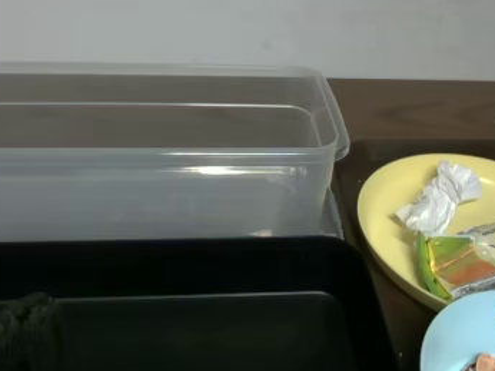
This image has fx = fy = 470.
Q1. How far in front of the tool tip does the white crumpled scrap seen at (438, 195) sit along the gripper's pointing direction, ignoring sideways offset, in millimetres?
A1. 236 millimeters.

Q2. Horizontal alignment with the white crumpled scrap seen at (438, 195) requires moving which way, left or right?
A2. Right.

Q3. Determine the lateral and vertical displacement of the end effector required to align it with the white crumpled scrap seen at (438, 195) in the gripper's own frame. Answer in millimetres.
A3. 122 millimeters to the right, 115 millimeters down.

